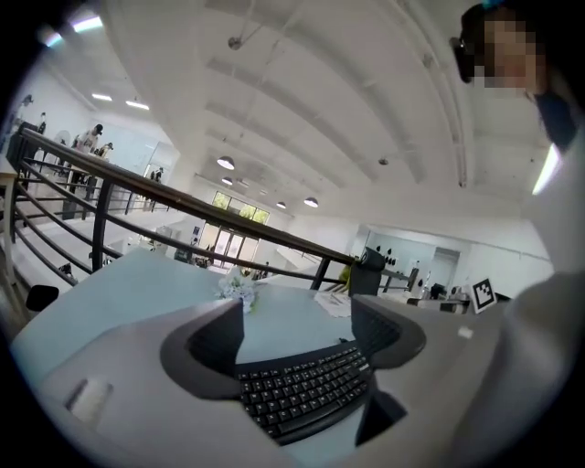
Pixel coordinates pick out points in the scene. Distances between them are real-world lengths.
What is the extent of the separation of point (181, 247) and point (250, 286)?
17.23 inches

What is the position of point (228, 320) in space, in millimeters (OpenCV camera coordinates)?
(-36, 49, 63)

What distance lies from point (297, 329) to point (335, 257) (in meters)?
0.664

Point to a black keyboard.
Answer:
(306, 393)

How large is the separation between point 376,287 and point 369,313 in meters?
1.243

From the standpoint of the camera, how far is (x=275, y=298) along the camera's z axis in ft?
1.726

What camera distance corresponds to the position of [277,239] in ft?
2.426

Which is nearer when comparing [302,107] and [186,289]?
[186,289]

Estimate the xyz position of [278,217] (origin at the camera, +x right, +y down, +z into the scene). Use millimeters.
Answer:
(-742, -663, 6458)

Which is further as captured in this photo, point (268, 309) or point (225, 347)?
point (268, 309)

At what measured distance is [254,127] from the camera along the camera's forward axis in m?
2.953

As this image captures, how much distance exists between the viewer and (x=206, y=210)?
0.550 metres

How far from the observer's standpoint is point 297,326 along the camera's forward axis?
0.389 metres

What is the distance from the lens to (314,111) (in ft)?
7.280

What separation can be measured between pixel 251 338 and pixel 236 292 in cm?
14.0

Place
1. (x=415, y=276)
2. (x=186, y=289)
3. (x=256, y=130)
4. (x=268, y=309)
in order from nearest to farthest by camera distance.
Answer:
(x=186, y=289) → (x=268, y=309) → (x=415, y=276) → (x=256, y=130)

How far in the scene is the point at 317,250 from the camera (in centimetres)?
87.2

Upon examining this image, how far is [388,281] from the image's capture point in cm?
156.2
